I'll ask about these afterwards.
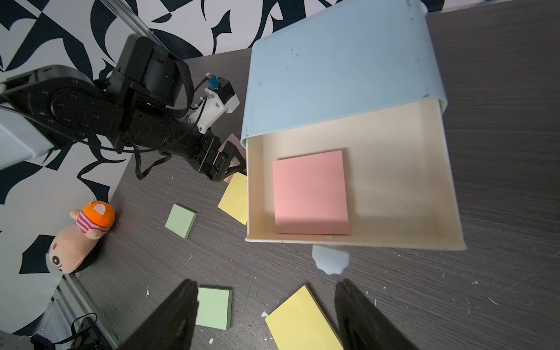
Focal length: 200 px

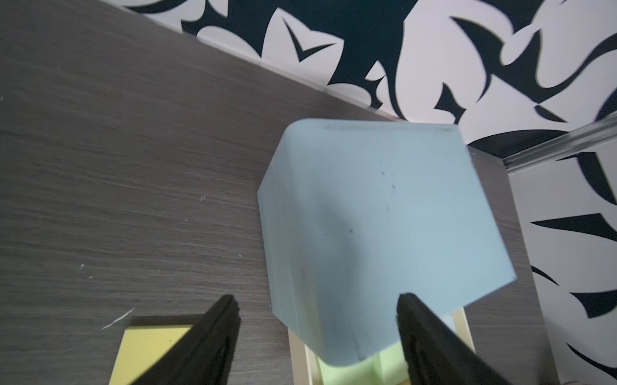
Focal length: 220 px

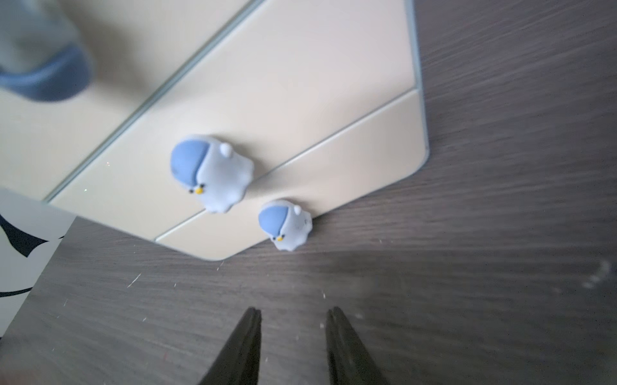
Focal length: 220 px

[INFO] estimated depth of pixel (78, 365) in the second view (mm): 180
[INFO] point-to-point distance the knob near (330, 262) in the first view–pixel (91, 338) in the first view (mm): 587
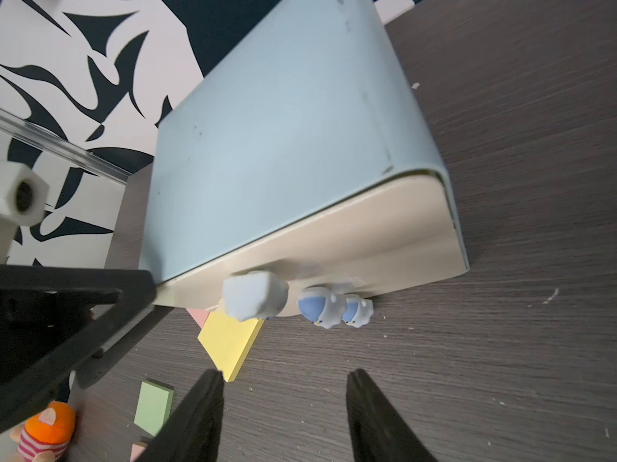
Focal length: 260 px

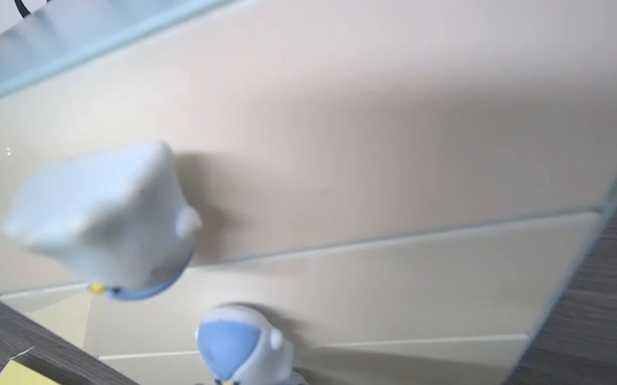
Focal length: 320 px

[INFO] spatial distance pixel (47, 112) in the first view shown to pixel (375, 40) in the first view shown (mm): 305
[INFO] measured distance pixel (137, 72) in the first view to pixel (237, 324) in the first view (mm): 356
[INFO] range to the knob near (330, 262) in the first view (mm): 162
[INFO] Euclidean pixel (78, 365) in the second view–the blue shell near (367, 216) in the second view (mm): 265
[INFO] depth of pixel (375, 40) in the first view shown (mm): 167
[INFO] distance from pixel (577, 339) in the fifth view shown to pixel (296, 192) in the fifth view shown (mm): 163
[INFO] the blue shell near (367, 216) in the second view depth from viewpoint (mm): 133
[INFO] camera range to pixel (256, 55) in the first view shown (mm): 236
